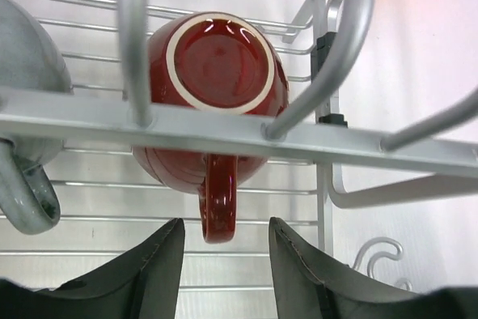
Which of the two, the red mug located at <217, 81> or the grey-blue mug located at <9, 57>, is closer to the fingers of the gripper?
=> the red mug
